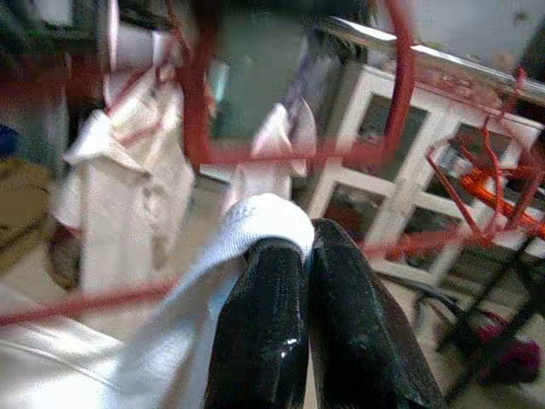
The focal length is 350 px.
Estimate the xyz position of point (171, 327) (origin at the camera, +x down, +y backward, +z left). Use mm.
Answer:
(38, -104, 31)

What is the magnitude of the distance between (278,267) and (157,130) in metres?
0.450

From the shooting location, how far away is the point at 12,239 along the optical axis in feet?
3.093

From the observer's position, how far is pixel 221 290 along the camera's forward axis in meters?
0.094

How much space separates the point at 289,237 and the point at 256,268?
0.58 inches

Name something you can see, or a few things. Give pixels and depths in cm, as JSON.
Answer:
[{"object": "white shirt", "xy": [263, 217], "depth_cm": 8.3}]

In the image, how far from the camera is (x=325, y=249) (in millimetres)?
79

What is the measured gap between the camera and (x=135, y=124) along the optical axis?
45.4 cm

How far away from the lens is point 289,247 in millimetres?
75

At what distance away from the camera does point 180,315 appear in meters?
0.102

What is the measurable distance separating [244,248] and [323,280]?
20 millimetres

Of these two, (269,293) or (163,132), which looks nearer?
(269,293)

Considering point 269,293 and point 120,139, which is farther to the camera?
point 120,139

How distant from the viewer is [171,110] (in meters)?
0.475

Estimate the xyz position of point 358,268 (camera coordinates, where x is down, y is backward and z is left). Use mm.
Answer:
(14, -72, -18)

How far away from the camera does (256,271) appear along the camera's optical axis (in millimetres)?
68

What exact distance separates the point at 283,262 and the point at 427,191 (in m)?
1.321

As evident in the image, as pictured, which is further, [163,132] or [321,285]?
[163,132]
